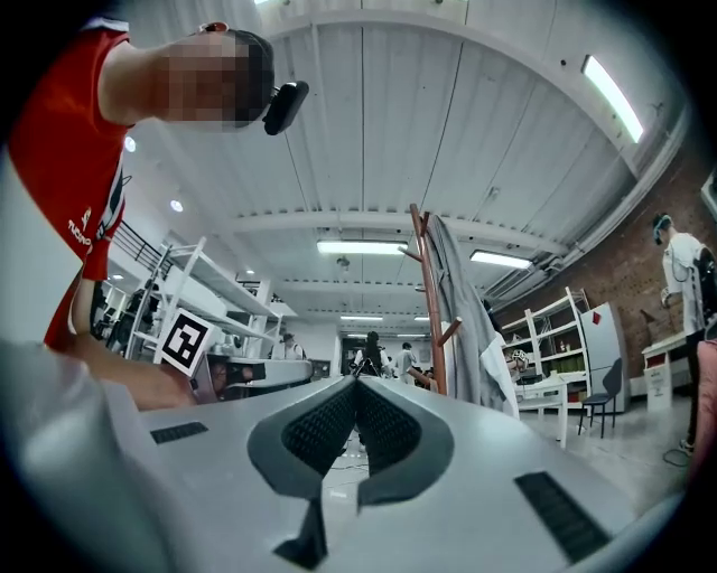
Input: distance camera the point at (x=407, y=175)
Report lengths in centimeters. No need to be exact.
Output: 154cm.
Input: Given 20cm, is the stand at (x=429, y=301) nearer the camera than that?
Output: No.
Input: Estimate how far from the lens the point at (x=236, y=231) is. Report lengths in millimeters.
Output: 2065mm.
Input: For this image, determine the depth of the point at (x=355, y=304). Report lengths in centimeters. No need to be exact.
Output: 450cm.
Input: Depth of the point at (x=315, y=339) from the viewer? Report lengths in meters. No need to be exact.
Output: 4.96m.
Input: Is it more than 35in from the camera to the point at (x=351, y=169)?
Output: Yes.
